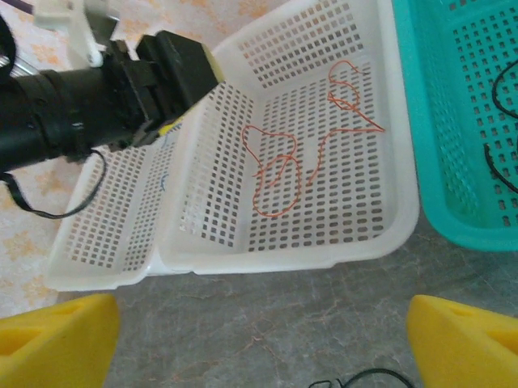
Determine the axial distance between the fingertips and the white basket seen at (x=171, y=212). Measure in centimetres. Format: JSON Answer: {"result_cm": 25}
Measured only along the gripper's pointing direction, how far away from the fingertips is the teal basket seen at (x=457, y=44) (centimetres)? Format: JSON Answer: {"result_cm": 33}
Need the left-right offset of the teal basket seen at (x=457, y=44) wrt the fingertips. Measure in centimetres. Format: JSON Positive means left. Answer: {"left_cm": -23}
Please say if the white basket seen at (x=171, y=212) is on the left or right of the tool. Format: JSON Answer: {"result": "left"}
